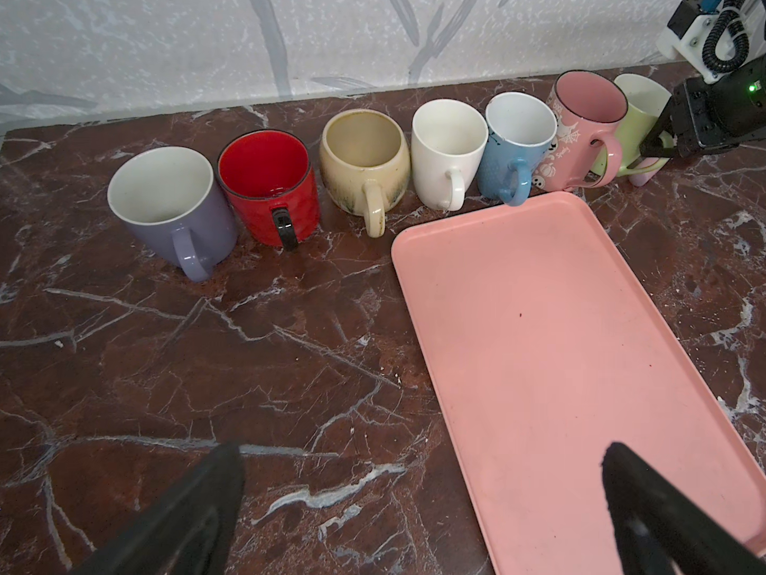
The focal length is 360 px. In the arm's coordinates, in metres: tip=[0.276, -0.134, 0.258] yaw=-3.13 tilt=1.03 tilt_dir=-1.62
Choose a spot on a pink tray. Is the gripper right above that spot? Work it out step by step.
Pink tray: pixel (561, 368)
Where the gripper would land: (392, 493)
Error right in the picture ≈ 0.170 m
Error up in the picture ≈ 0.103 m
Picture right, in the arm's axes = (cos(yaw), sin(yaw)) = (cos(-3.13), sin(-3.13)) = (-1.000, -0.012)
Picture up, in the arm's axes = (-sin(yaw), cos(yaw)) = (0.012, -1.000)
Move = error right * picture right + error up * picture up = 0.170 * (-1.000, -0.012) + 0.103 * (0.012, -1.000) = (-0.169, -0.105) m
New position = tip + move = (0.276, -0.134) + (-0.169, -0.105) = (0.107, -0.239) m
Distance to move = sqrt((-0.169)^2 + (-0.105)^2) = 0.199 m
Lined up (within 0.02 m)? 0.199 >= 0.02, so no
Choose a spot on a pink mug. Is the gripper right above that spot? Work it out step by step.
Pink mug: pixel (589, 106)
Where the gripper would land: (392, 493)
Error right in the picture ≈ 0.215 m
Error up in the picture ≈ 0.369 m
Picture right, in the arm's axes = (cos(yaw), sin(yaw)) = (cos(-3.13), sin(-3.13)) = (-1.000, -0.012)
Picture up, in the arm's axes = (-sin(yaw), cos(yaw)) = (0.012, -1.000)
Move = error right * picture right + error up * picture up = 0.215 * (-1.000, -0.012) + 0.369 * (0.012, -1.000) = (-0.211, -0.372) m
New position = tip + move = (0.276, -0.134) + (-0.211, -0.372) = (0.065, -0.506) m
Distance to move = sqrt((-0.211)^2 + (-0.372)^2) = 0.428 m
Lined up (within 0.02 m)? 0.428 >= 0.02, so no
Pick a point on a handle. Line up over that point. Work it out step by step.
Handle: pixel (194, 269)
Where the gripper would land: (392, 493)
Error right in the picture ≈ -0.185 m
Error up in the picture ≈ 0.158 m
Picture right, in the arm's axes = (cos(yaw), sin(yaw)) = (cos(-3.13), sin(-3.13)) = (-1.000, -0.012)
Picture up, in the arm's axes = (-sin(yaw), cos(yaw)) = (0.012, -1.000)
Move = error right * picture right + error up * picture up = -0.185 * (-1.000, -0.012) + 0.158 * (0.012, -1.000) = (0.187, -0.156) m
New position = tip + move = (0.276, -0.134) + (0.187, -0.156) = (0.463, -0.290) m
Distance to move = sqrt(0.187^2 + (-0.156)^2) = 0.244 m
Lined up to begin with (within 0.02 m)? 0.244 >= 0.02, so no
